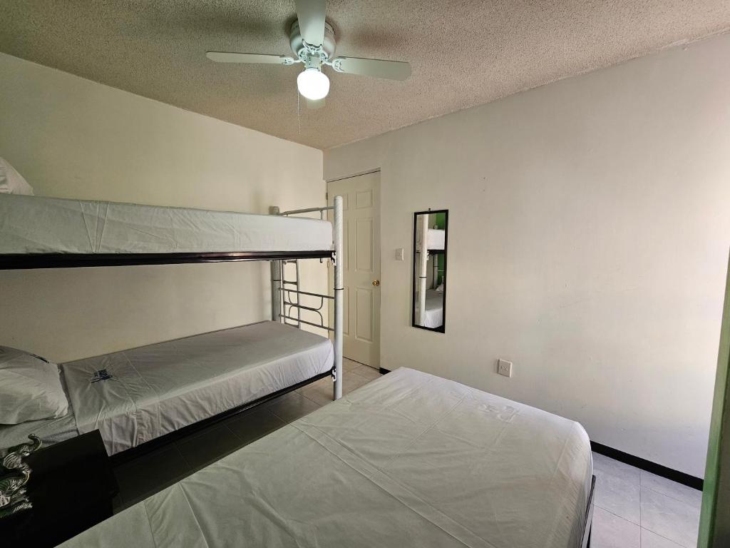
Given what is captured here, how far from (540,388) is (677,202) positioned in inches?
56.1

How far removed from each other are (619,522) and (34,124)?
410 cm

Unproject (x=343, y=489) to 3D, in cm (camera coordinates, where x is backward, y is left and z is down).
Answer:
(-96, 7, 71)

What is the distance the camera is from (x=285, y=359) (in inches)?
81.9

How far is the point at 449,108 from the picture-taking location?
7.87 feet

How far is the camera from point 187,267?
2.52m

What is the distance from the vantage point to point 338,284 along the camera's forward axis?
2.34 meters

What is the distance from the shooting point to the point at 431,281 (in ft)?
8.89

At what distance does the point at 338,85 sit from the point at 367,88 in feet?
0.67

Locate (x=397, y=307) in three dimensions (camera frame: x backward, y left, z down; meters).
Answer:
(-2.96, -0.33, 0.34)

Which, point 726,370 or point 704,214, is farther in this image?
point 704,214

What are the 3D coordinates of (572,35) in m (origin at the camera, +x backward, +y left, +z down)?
(-1.54, -1.11, -1.27)

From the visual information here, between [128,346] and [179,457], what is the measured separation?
98 cm

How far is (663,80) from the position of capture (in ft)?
5.40

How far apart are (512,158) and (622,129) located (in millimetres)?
623

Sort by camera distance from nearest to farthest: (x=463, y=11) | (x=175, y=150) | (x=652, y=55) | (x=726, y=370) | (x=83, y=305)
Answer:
1. (x=726, y=370)
2. (x=463, y=11)
3. (x=652, y=55)
4. (x=83, y=305)
5. (x=175, y=150)

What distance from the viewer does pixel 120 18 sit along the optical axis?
1.45 m

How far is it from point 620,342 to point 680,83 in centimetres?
152

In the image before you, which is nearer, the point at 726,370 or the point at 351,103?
the point at 726,370

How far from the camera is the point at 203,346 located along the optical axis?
2270 millimetres

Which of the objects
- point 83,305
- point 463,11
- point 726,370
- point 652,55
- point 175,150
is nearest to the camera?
point 726,370

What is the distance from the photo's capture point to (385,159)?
293 cm
